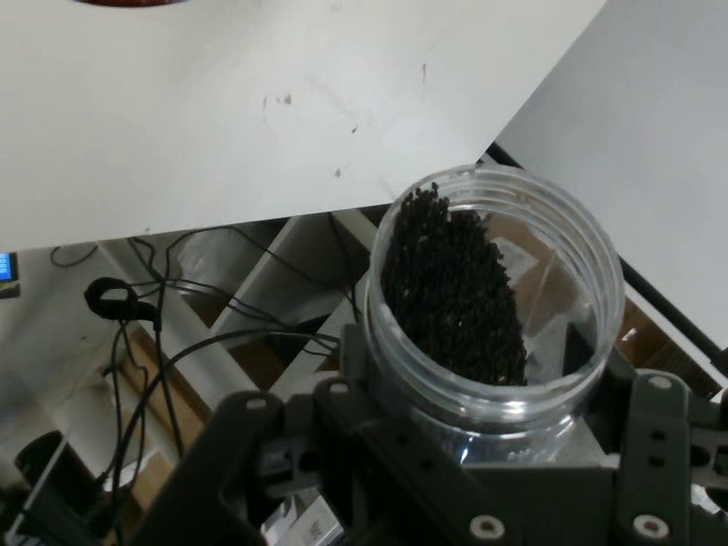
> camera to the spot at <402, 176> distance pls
65 centimeters
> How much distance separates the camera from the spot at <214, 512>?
11 centimeters
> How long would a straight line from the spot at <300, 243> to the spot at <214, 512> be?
132 centimeters
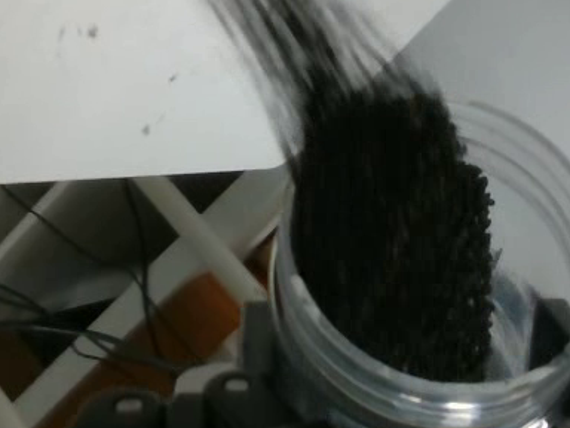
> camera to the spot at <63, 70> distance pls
43 centimeters
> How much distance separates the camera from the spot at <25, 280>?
146 centimeters
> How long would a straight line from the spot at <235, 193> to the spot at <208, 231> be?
6 centimeters
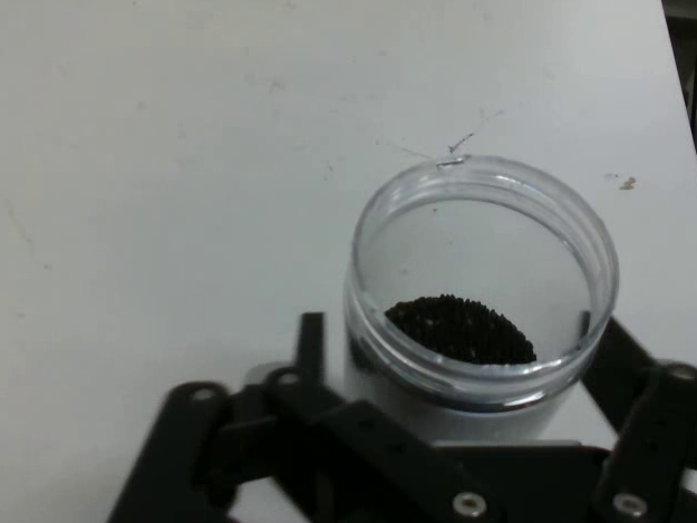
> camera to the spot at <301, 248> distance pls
37 centimeters
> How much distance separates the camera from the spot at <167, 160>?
41 centimeters
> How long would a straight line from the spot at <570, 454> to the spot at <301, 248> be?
27 centimeters
